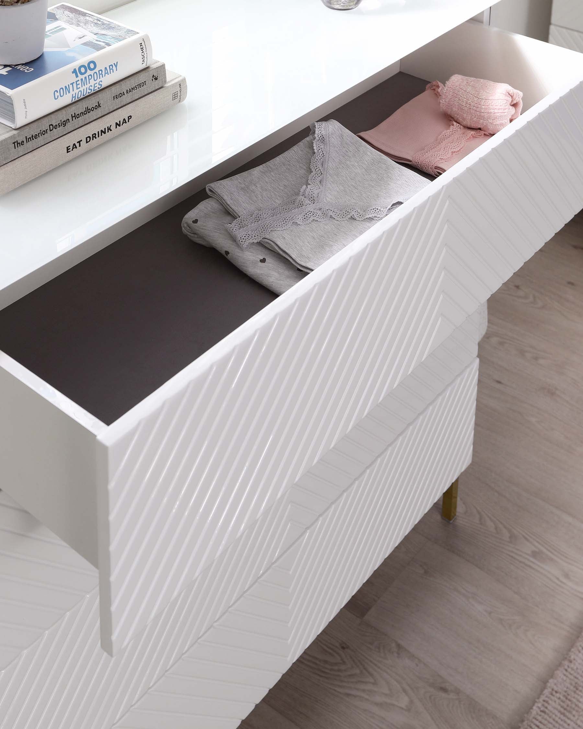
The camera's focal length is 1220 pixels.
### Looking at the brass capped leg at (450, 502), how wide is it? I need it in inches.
About 1.0 in, judging by the image.

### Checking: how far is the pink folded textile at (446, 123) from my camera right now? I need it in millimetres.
Around 1683 mm.

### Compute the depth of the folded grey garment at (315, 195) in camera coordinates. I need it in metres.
1.491 m, roughly.

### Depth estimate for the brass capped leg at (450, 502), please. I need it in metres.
Maybe 1.954 m.

